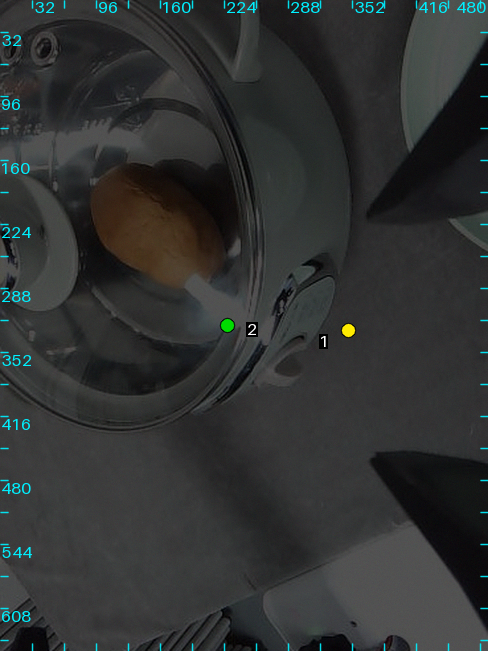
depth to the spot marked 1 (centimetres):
41.6
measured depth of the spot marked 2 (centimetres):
30.7
